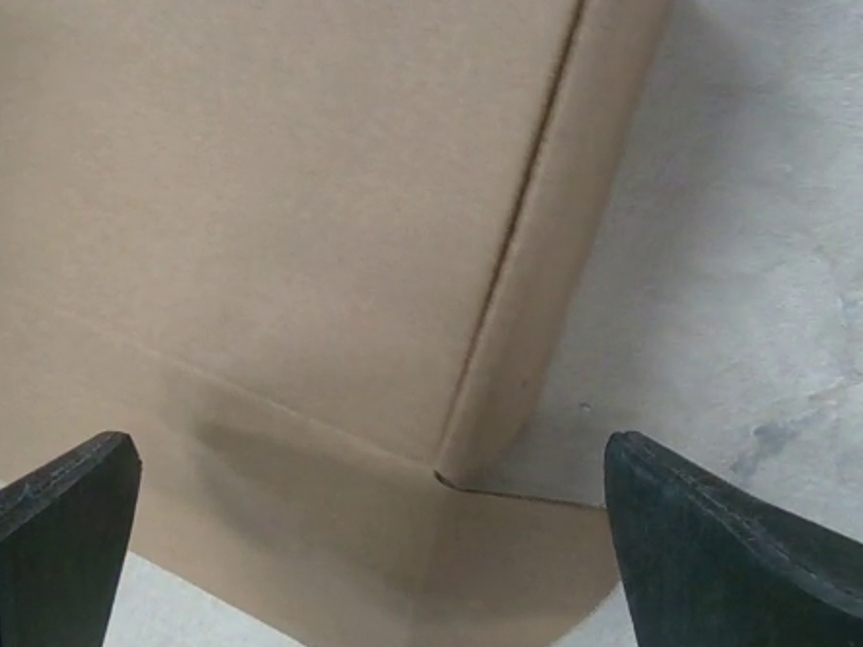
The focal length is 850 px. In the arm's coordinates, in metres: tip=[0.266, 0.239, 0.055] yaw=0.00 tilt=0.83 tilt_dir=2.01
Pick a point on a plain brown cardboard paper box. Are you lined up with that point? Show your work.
Plain brown cardboard paper box: at (214, 115)
Where the gripper would land, going straight down: (368, 447)
Offset right in the image ≈ -0.027 m
Offset up in the image ≈ 0.058 m
Image right, in the arm's axes = (cos(yaw), sin(yaw)) = (cos(0.00), sin(0.00)) = (1.000, 0.000)
Image up, in the arm's axes = (-sin(yaw), cos(yaw)) = (0.000, 1.000)
Move = offset right × image right + offset up × image up = -0.027 × (1.000, 0.000) + 0.058 × (0.000, 1.000) = (-0.027, 0.058) m
Target = tip + move = (0.266, 0.239) + (-0.027, 0.058) = (0.239, 0.297) m
Distance to move = √((-0.027)² + 0.058²) = 0.064 m
Lined up (within 0.02 m)? 0.064 ≥ 0.02, so no
